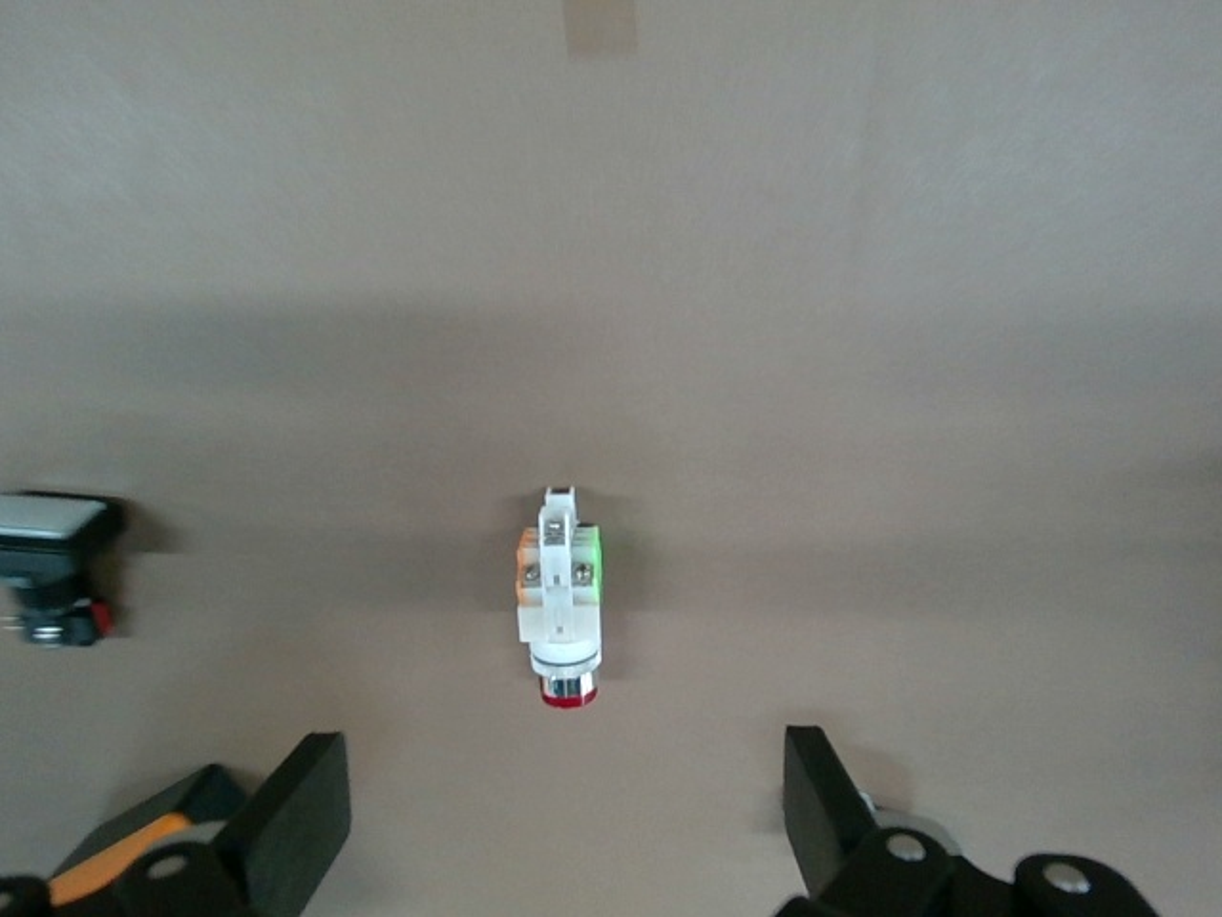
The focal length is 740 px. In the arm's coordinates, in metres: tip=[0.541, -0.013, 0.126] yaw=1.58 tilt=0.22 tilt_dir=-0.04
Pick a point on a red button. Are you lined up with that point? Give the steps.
Red button: pixel (560, 612)
Going straight down, the gripper lands at: (591, 539)
Error right in the picture ~ -0.012 m
Error up in the picture ~ -0.023 m
Picture right, in the arm's axes = (cos(yaw), sin(yaw)) = (cos(1.58), sin(1.58)) = (-0.009, 1.000)
Picture up, in the arm's axes = (-sin(yaw), cos(yaw)) = (-1.000, -0.009)
Move = error right * picture right + error up * picture up = -0.012 * (-0.009, 1.000) + (-0.023) * (-1.000, -0.009) = (0.023, -0.012) m
New position = tip + move = (0.541, -0.013) + (0.023, -0.012) = (0.564, -0.025) m
Length of the move = sqrt(0.023**2 + (-0.012)**2) = 0.026 m
Lined up (within 0.02 m)? 0.026 >= 0.02, so no
